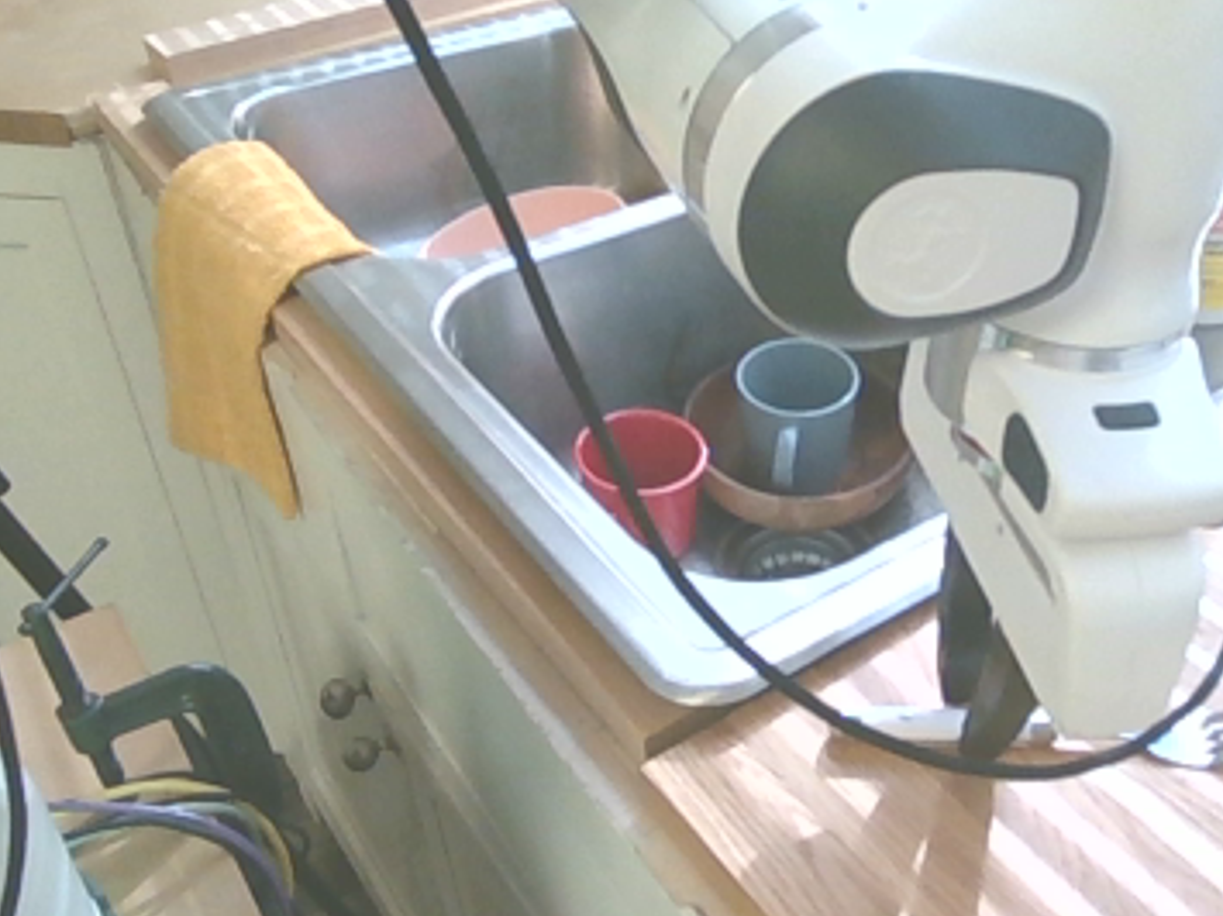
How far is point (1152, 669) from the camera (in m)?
0.439
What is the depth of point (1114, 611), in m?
0.426
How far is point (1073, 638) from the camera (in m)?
0.430
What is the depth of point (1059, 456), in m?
0.422
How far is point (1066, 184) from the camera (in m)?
0.374
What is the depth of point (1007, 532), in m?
0.492
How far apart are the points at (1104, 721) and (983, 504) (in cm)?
9.9
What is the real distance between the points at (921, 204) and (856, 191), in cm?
1.9
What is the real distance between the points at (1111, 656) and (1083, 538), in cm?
4.2
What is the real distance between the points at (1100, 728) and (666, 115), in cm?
24.3
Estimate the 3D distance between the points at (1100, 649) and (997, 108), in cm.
17.6
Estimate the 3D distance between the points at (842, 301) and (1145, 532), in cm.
12.6
